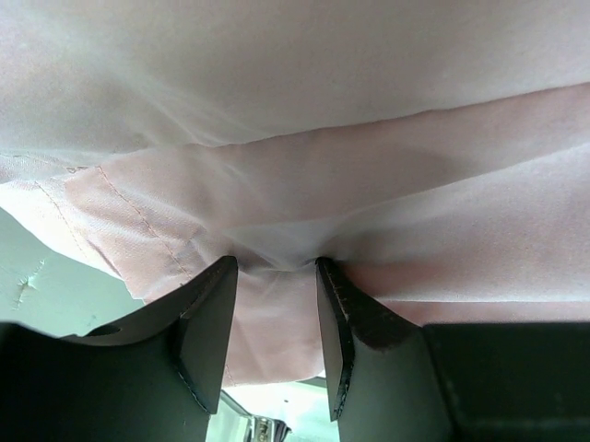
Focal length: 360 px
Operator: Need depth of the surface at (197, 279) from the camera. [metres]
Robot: ~0.115 m
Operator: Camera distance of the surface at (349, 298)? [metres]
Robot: ~0.097 m
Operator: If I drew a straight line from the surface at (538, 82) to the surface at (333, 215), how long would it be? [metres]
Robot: ~0.060 m
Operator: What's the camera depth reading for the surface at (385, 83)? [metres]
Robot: ~0.083 m
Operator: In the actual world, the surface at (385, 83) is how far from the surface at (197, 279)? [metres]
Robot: ~0.079 m
